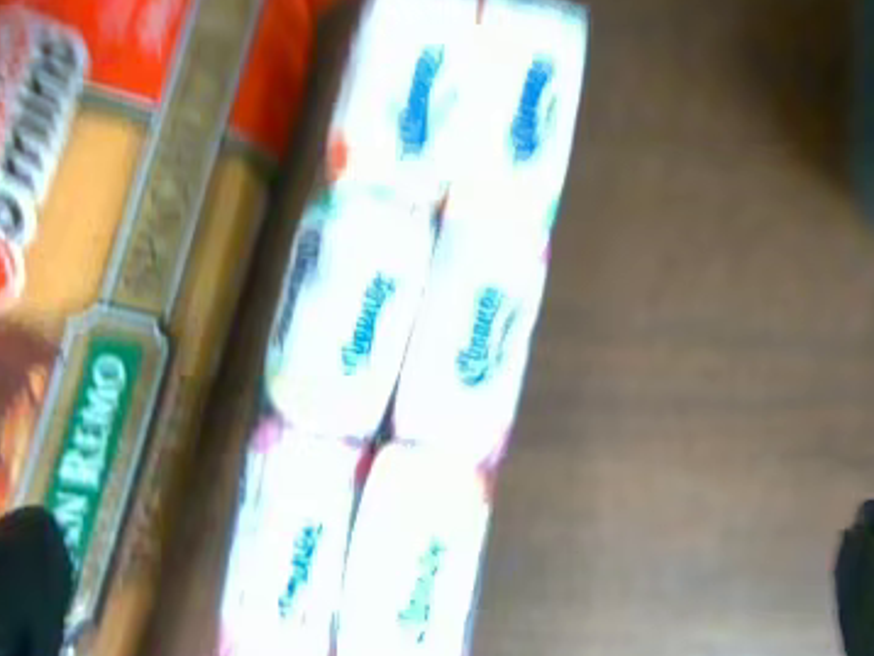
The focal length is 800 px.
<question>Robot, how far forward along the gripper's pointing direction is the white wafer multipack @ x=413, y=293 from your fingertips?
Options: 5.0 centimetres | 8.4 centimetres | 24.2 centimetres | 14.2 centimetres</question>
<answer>8.4 centimetres</answer>
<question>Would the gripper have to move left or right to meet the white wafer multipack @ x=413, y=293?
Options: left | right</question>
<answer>left</answer>
